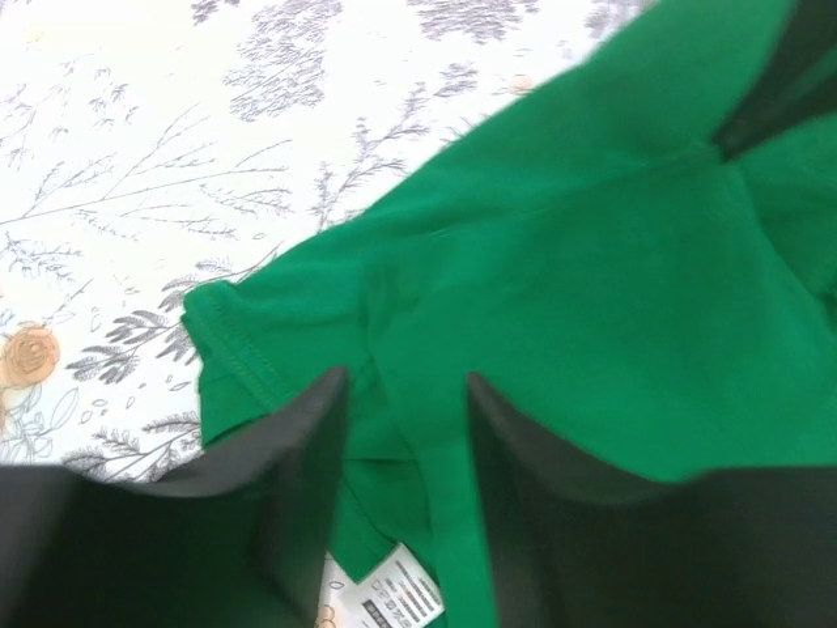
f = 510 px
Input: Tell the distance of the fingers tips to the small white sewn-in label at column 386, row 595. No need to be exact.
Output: 4in.
